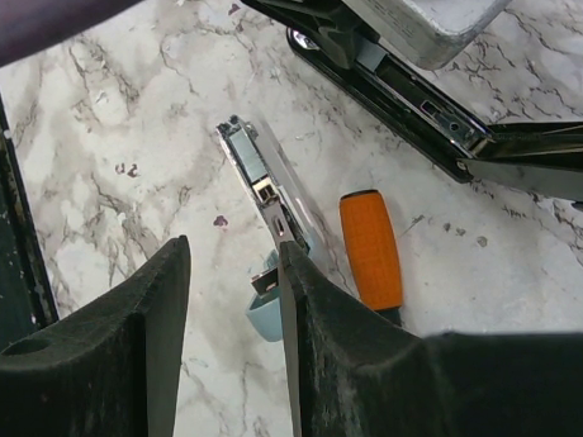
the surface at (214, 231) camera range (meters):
0.322
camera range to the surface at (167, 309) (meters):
0.114
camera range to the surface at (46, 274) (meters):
0.357
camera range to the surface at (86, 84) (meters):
0.370
